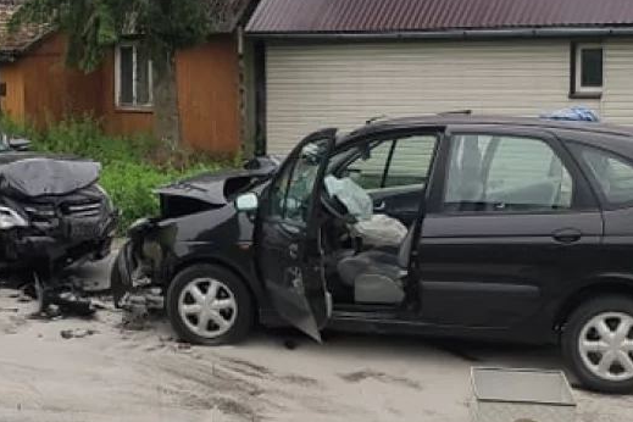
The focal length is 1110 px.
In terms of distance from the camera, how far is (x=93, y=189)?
32.0 feet

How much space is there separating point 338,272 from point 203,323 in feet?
3.47

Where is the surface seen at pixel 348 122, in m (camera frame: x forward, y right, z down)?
(18.83, 0.52, -1.49)

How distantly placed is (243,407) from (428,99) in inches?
476

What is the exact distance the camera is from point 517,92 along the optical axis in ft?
56.9

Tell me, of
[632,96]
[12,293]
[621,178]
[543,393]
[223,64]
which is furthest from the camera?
[223,64]

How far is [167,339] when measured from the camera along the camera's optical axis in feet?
26.2

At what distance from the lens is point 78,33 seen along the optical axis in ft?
54.7

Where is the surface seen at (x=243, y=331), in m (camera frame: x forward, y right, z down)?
(7.80, -0.52, 0.85)

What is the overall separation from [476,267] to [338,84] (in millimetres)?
11848

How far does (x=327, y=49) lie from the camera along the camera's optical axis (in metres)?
18.7

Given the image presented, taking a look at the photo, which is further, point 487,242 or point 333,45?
point 333,45

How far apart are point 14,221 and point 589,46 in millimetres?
10728

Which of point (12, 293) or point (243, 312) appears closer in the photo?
point (243, 312)

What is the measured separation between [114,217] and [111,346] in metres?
2.51

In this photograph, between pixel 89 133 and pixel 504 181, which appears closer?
pixel 504 181

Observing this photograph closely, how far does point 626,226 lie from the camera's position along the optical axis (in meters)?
6.94

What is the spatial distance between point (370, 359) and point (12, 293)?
3.40 meters

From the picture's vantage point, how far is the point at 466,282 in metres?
7.18

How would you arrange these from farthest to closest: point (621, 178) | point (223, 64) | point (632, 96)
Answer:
1. point (223, 64)
2. point (632, 96)
3. point (621, 178)

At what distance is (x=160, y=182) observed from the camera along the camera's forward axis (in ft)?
41.6

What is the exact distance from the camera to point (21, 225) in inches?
353

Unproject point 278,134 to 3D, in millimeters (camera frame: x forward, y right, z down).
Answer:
(19338, -669, -1328)
